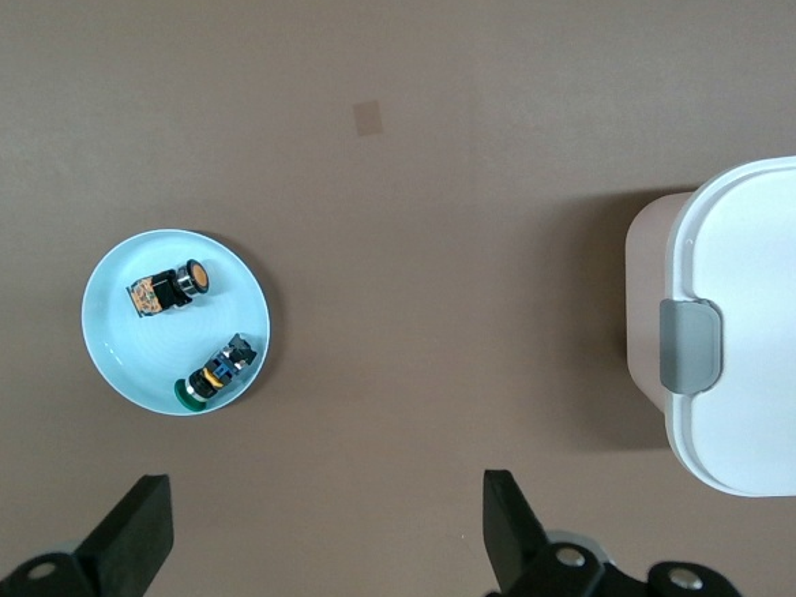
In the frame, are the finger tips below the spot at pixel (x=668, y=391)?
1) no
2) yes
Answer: 2
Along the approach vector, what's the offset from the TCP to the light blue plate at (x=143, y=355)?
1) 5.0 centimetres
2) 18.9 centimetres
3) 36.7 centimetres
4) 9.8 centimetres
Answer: 3
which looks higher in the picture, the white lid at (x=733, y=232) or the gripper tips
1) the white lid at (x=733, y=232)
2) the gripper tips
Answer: 1
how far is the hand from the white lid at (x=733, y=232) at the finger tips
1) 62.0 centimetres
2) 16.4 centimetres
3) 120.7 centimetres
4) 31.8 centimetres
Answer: 4
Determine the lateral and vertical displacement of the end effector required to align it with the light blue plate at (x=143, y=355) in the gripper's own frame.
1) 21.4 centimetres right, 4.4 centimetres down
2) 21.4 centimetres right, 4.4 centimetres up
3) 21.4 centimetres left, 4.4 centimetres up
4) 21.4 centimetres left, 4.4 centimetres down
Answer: 4
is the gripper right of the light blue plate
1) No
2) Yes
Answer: 2
